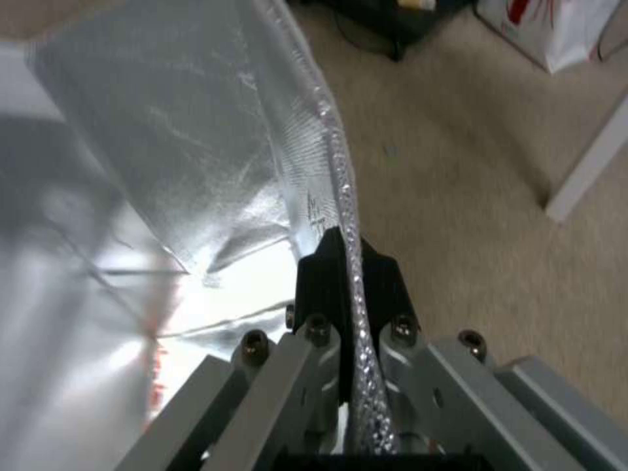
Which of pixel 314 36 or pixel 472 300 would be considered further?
pixel 314 36

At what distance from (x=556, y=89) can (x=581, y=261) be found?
48.7 cm

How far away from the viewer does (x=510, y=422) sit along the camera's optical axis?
2.44 inches

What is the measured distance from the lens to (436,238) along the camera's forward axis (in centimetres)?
51.3

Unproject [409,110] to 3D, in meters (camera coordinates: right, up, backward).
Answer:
(0.211, 0.216, -0.705)

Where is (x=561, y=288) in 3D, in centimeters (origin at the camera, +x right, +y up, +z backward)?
(38.0, -5.5, -48.4)

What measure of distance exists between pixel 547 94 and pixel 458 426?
0.975 m

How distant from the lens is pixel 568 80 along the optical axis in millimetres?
854

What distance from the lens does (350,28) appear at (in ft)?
2.844

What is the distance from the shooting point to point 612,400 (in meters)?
0.401

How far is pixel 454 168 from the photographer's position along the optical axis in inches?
24.36

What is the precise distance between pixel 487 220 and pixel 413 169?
0.146 meters

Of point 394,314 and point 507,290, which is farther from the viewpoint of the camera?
point 507,290

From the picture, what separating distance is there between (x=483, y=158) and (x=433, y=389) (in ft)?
2.176

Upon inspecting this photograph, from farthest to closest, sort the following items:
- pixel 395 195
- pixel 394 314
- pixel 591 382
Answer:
pixel 395 195, pixel 591 382, pixel 394 314

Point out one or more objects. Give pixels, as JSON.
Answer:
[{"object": "food delivery bag", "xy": [196, 150]}]

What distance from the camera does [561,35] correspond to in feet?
2.681

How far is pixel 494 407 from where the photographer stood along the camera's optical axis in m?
0.065
